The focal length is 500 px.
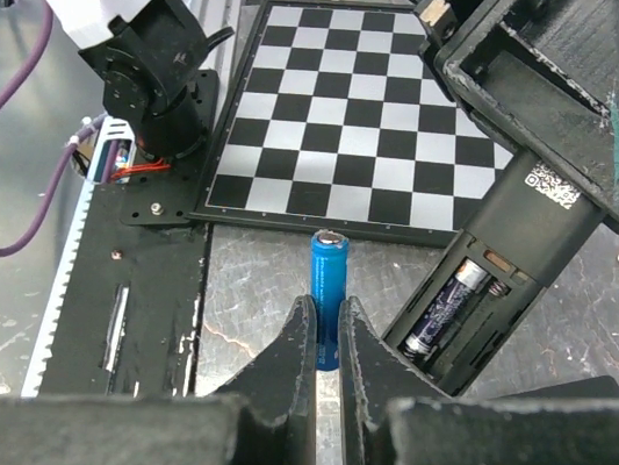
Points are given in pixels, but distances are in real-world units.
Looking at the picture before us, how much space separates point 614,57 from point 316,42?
42.3cm

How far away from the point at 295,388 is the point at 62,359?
0.374 meters

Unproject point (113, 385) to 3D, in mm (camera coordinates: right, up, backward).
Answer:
(-148, -116, -383)

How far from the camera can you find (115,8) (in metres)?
0.361

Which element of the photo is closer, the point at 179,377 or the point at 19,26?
the point at 179,377

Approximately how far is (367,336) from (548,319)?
0.331 metres

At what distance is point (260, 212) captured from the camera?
0.436 metres

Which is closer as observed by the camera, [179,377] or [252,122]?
[179,377]

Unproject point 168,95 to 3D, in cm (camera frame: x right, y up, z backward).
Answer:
(-10.9, 10.6, -40.1)

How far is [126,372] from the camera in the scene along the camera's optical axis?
38.7 centimetres

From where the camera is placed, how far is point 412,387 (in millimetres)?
81

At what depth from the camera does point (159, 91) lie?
0.395m

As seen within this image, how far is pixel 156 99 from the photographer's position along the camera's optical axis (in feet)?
1.327

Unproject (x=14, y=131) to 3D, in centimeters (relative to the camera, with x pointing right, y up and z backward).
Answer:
(-30.4, 10.4, -53.7)

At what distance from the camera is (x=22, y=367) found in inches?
15.57

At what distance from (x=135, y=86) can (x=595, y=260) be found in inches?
15.57

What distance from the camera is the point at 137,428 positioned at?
33 millimetres

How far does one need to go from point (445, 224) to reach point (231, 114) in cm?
23.5

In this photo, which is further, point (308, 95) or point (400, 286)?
point (308, 95)

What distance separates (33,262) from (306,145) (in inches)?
10.30

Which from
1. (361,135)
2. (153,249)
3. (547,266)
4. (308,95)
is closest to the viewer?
(547,266)

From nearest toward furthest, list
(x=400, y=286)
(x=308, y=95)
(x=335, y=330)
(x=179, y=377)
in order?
(x=335, y=330) → (x=179, y=377) → (x=400, y=286) → (x=308, y=95)

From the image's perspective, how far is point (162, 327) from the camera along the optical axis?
0.406 metres
